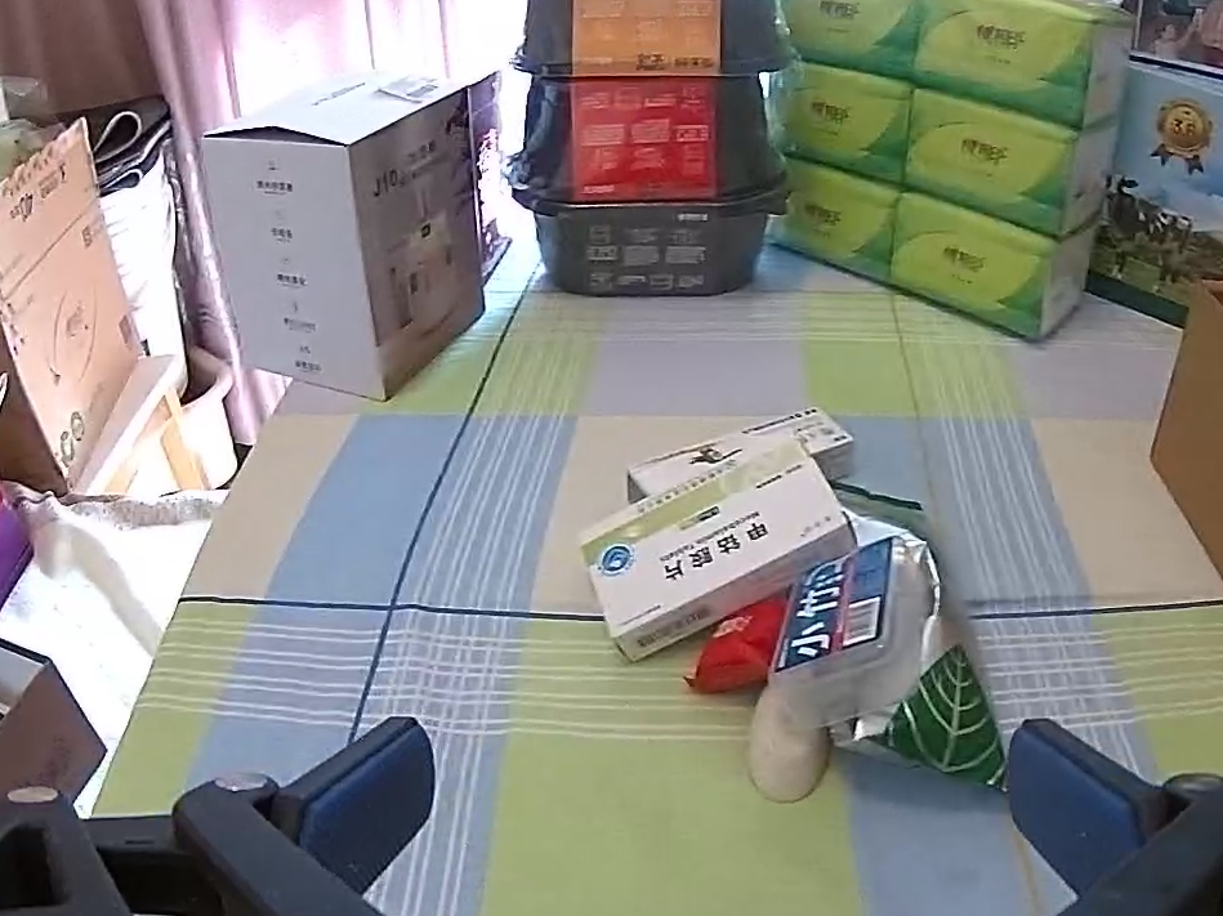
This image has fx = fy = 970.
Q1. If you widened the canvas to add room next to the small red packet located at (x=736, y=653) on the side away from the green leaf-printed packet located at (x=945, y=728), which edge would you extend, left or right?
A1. Left

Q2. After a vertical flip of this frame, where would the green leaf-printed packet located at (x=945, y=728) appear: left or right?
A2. Right

